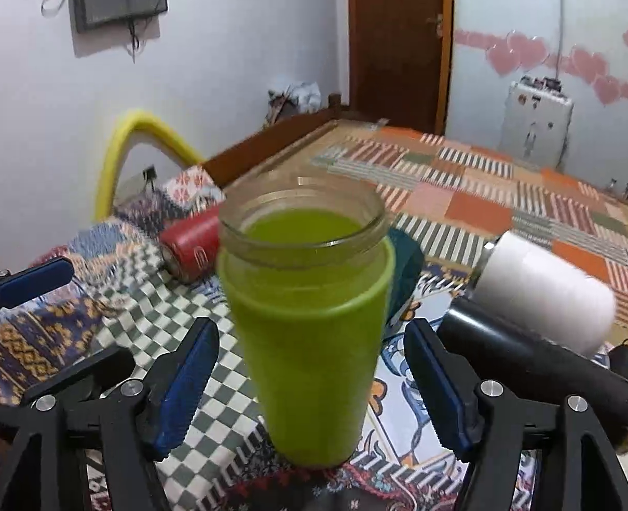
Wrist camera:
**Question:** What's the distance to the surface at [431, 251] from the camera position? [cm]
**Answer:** Close to 64.1 cm.

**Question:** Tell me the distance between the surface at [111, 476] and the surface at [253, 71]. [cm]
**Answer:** Straight line: 194.3 cm.

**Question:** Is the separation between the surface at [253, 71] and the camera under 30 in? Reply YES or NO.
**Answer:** NO

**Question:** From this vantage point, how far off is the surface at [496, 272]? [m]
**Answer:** 0.229 m.

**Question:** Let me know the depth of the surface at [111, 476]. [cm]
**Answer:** 4.2 cm, roughly.

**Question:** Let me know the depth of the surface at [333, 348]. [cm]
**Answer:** I'd say 9.7 cm.

